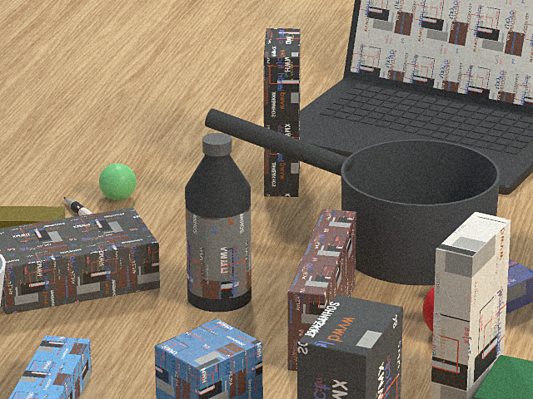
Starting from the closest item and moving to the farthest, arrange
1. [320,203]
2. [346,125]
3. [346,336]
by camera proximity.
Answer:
[346,336] < [320,203] < [346,125]

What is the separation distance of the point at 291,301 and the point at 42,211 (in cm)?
39.6

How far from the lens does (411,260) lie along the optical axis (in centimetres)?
215.8

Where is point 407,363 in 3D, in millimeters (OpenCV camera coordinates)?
(139, 162, 2023)

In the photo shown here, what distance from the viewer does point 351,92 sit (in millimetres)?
2616

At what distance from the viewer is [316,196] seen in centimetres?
236.9

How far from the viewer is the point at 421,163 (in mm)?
2288

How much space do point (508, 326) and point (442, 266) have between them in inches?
9.66

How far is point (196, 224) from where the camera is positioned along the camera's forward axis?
82.06 inches

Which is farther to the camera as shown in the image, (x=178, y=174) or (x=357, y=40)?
(x=357, y=40)

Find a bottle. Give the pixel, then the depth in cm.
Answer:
(218, 230), 207.9 cm

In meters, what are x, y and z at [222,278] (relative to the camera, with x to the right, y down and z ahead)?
(-0.045, 0.081, 2.103)

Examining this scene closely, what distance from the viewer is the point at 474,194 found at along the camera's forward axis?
2.269 m

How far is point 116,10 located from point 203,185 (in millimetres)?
909

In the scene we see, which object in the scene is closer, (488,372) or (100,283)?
(488,372)

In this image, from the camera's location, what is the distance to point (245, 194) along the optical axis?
6.822ft

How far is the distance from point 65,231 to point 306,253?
0.281 meters

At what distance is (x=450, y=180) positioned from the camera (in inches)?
89.98
